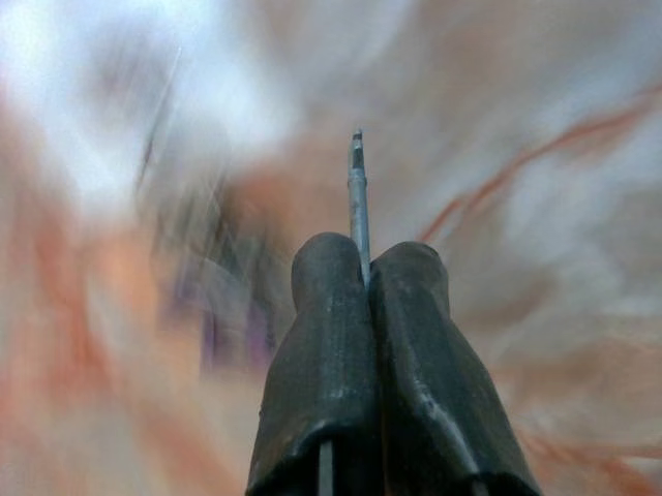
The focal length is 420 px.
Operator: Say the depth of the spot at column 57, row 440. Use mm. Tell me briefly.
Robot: Roughly 236 mm from the viewpoint.
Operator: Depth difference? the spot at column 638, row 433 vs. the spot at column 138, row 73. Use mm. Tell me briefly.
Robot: Something like 82 mm.
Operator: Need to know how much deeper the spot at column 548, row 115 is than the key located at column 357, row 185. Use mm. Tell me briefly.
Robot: Close to 32 mm.
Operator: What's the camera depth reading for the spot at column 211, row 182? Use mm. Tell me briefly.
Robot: About 178 mm.
